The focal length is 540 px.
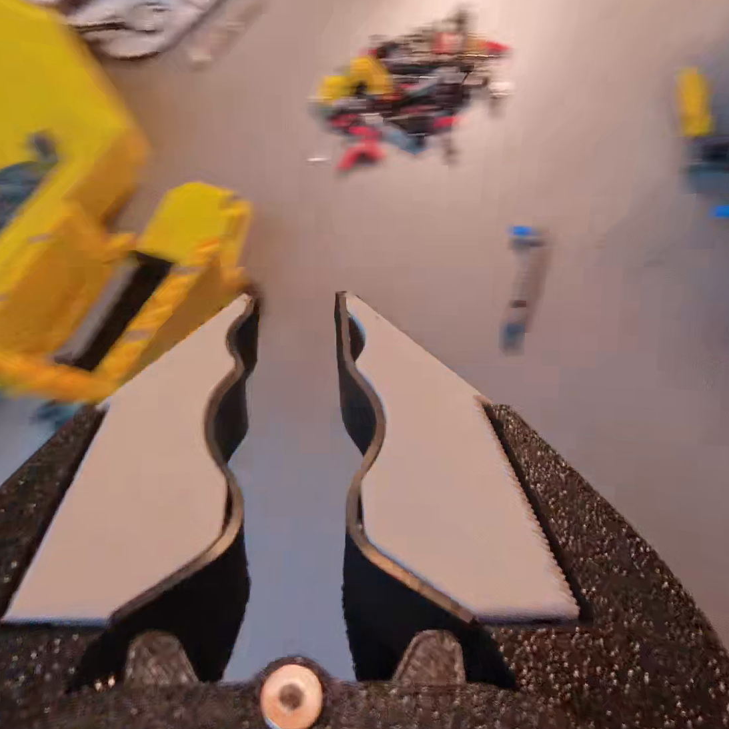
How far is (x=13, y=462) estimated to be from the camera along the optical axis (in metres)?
0.261

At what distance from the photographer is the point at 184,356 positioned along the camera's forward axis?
106 millimetres

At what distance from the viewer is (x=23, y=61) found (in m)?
0.267

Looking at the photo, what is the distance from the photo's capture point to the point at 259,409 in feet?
0.851

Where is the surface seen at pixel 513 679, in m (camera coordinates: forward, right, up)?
(0.061, 0.015, -0.035)

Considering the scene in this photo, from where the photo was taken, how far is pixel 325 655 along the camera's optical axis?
0.221m

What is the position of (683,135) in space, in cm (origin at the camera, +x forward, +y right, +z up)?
(28.2, 15.2, 11.2)

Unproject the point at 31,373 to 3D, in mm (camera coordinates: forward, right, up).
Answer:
(180, -121, -4)

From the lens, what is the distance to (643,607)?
69mm

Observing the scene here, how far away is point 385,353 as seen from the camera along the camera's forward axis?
0.113 meters

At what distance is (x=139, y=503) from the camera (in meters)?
0.074

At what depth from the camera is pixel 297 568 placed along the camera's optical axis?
233mm
